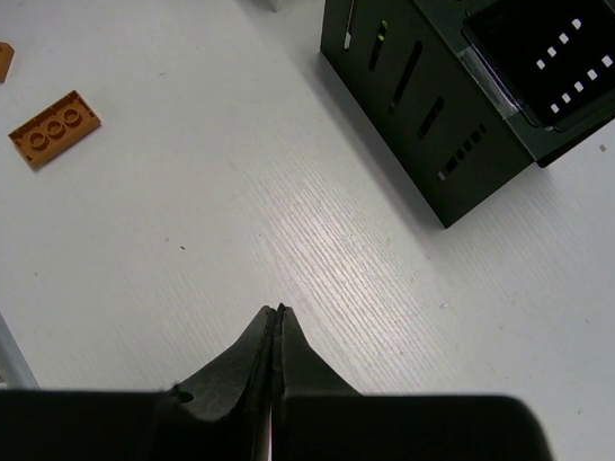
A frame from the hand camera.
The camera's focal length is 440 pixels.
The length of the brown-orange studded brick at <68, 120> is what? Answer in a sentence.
The actual length of the brown-orange studded brick at <68, 120> is close to 0.065 m.
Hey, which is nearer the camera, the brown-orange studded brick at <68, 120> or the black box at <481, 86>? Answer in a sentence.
The nearer to the camera, of the brown-orange studded brick at <68, 120> and the black box at <481, 86>, is the black box.
